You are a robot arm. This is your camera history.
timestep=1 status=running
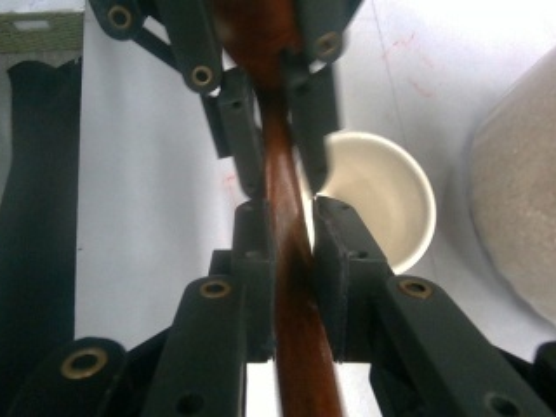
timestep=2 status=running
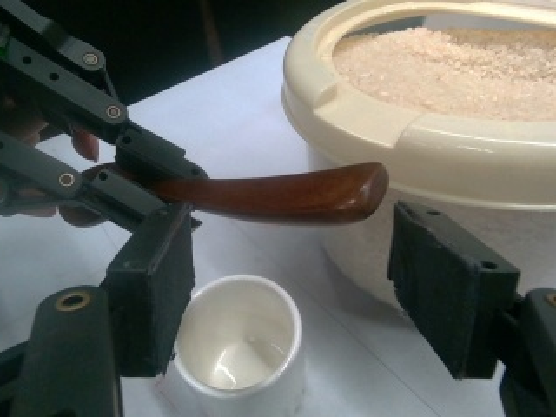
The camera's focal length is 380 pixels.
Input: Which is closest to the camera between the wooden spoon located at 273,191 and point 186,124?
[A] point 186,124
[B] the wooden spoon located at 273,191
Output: B
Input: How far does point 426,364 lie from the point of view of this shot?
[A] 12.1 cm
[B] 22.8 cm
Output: B
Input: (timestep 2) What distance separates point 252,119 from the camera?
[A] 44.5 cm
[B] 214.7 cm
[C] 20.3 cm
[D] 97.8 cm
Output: A
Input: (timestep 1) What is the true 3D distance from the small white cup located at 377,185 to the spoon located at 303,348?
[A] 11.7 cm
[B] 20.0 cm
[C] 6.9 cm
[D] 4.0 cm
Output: A
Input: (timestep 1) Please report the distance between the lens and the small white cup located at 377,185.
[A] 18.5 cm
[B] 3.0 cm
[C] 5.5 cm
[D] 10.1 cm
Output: A
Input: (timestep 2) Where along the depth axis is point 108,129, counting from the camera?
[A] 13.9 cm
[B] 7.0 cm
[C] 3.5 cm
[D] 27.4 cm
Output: A
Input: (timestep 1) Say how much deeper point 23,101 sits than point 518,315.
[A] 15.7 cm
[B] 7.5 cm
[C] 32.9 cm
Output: B
